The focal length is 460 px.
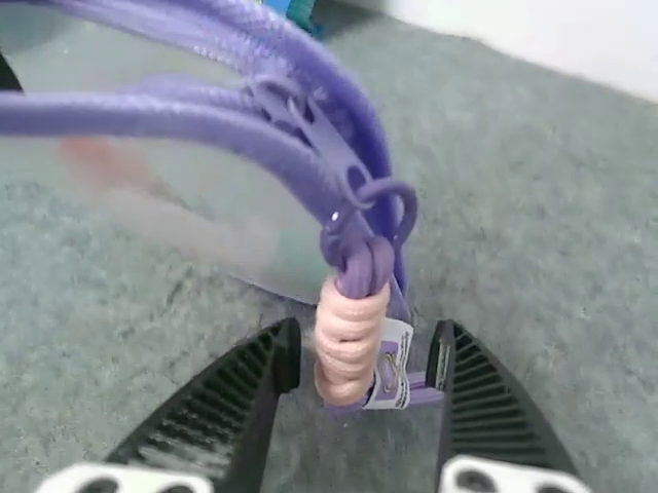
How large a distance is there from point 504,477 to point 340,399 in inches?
2.49

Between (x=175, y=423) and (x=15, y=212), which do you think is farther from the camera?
(x=15, y=212)

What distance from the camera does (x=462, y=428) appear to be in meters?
0.087

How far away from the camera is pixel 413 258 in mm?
282

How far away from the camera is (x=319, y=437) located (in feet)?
0.727

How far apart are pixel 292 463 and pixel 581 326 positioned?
0.165 meters

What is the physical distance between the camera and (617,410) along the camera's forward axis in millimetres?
222

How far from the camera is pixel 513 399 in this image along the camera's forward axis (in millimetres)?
95

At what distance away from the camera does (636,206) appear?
0.975ft

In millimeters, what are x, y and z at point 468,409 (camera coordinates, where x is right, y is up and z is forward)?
(26, -32, 93)

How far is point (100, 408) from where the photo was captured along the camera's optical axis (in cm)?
23.8

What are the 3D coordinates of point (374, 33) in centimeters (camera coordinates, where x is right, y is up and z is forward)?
(3.4, 20.8, 45.2)

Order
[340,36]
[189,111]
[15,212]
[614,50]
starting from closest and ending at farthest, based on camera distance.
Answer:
1. [189,111]
2. [15,212]
3. [614,50]
4. [340,36]

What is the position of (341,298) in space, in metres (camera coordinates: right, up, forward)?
(0.001, -0.013, 0.114)

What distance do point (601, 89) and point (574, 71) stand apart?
0.040 m

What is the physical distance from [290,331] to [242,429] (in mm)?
39

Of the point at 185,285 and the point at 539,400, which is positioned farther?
the point at 185,285

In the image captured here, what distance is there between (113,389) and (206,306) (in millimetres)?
63

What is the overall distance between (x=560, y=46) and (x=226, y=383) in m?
0.423

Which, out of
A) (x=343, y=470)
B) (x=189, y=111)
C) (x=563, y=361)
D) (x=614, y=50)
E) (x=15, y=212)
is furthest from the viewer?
(x=614, y=50)

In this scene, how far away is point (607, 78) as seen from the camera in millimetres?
390

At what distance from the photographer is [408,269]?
0.277 meters

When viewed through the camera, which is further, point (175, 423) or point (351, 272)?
point (351, 272)
